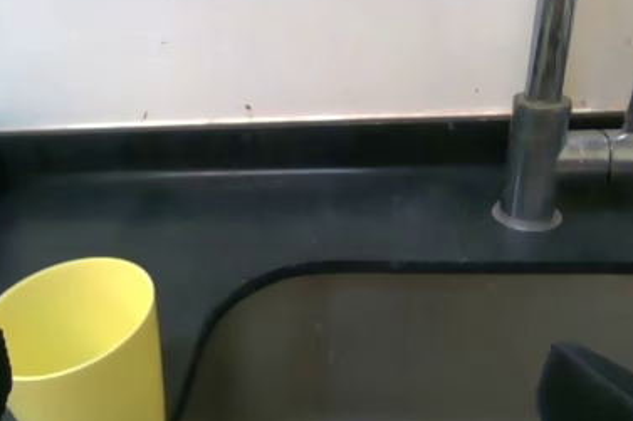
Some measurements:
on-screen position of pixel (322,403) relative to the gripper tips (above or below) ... below
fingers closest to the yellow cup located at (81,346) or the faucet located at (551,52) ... the yellow cup
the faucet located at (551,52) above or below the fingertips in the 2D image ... above
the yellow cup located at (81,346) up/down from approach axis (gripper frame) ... down by 12.5 cm
